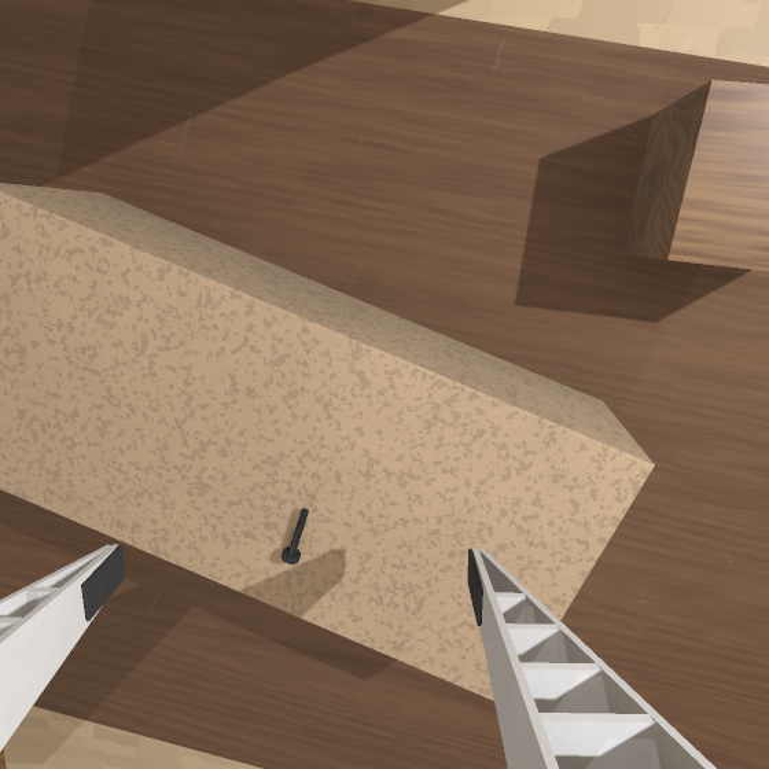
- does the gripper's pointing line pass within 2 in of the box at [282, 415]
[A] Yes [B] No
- A
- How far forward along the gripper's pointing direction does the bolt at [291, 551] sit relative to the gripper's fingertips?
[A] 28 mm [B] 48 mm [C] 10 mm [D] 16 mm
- B
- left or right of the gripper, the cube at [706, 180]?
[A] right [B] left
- A
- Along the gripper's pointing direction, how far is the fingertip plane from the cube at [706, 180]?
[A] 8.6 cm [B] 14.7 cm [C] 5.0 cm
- C
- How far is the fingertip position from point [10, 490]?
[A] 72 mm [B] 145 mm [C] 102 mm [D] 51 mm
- B
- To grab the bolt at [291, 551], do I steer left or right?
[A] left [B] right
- A
